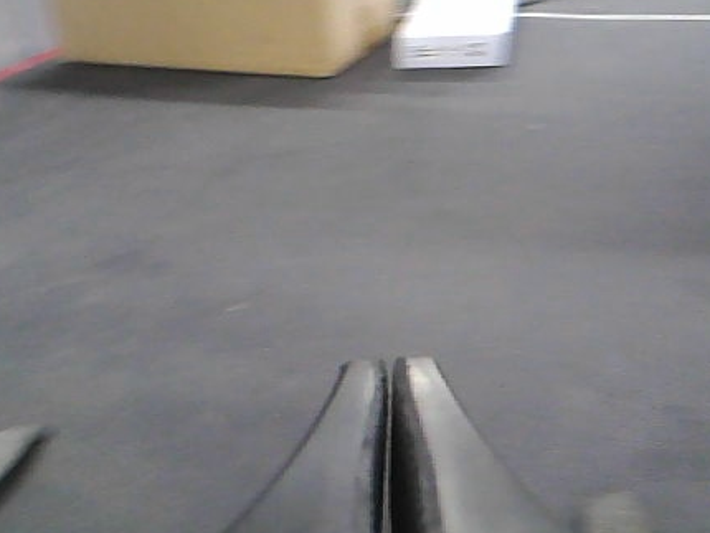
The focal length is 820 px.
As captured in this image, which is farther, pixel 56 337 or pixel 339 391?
pixel 56 337

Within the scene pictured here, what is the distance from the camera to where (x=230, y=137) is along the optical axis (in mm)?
926

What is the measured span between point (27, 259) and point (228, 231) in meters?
0.17

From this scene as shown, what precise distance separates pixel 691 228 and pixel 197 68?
0.76m

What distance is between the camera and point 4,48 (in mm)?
1298

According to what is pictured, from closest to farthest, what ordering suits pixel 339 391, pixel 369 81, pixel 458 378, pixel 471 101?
pixel 339 391
pixel 458 378
pixel 471 101
pixel 369 81

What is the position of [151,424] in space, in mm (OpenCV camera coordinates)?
(-123, 96, 509)

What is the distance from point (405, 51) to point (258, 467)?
747 millimetres

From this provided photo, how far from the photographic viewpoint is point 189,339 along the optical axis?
584 mm

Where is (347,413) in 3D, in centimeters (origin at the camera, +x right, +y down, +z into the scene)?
(-0.1, 1.9, 10.8)

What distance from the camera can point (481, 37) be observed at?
1056mm

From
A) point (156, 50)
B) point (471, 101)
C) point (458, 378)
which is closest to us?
point (458, 378)

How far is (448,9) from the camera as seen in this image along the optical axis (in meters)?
1.17

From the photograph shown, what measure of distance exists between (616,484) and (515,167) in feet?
1.36

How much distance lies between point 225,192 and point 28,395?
307 millimetres

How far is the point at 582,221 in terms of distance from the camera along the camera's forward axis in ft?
2.23

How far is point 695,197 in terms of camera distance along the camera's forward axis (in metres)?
0.70

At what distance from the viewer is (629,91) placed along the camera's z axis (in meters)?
0.94

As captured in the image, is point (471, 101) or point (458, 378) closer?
point (458, 378)

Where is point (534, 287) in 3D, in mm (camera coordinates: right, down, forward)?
(132, 16, 598)

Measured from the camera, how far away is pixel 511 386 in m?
0.51

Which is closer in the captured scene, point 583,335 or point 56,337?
point 583,335

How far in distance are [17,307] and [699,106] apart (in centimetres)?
71.4
